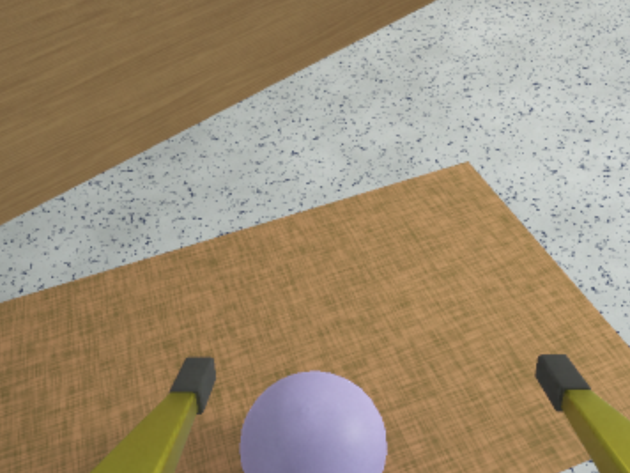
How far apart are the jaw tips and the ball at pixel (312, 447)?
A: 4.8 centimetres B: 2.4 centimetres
A

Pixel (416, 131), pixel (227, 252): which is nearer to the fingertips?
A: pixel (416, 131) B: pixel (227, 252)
B

